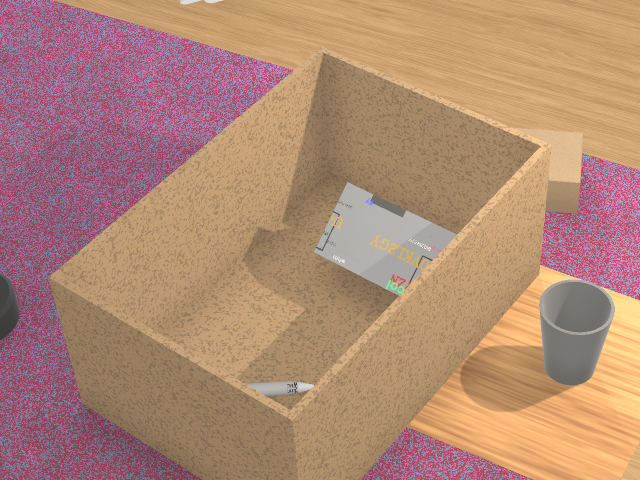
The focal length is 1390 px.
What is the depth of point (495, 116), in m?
2.886
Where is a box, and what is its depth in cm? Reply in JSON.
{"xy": [380, 240], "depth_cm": 131.4}
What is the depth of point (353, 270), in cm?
132.0
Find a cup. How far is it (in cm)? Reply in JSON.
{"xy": [574, 315], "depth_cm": 128.0}
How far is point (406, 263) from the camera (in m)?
1.298
